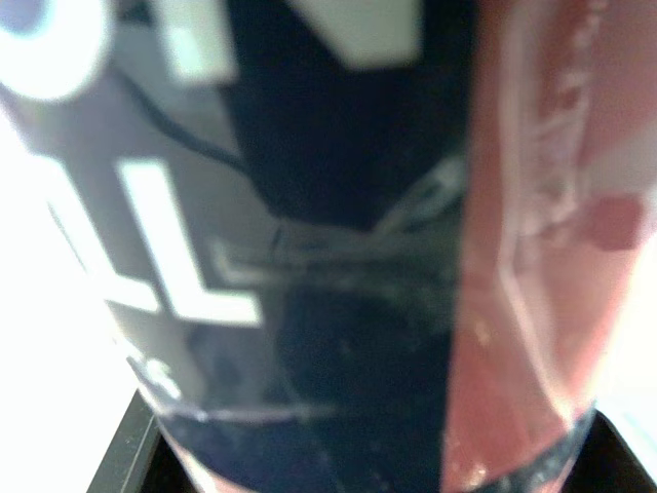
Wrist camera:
<question>Need depth of the spot at [347, 428] from the camera.</question>
<answer>2.0 in.</answer>
<question>Need depth of the spot at [143, 114] from the camera.</question>
<answer>1.7 in.</answer>
<question>Need depth of the spot at [371, 81] from the camera.</question>
<answer>1.5 in.</answer>
<question>Need depth of the spot at [603, 437] from the camera.</question>
<answer>2.5 in.</answer>
<question>Need depth of the spot at [619, 282] from the camera.</question>
<answer>2.8 in.</answer>
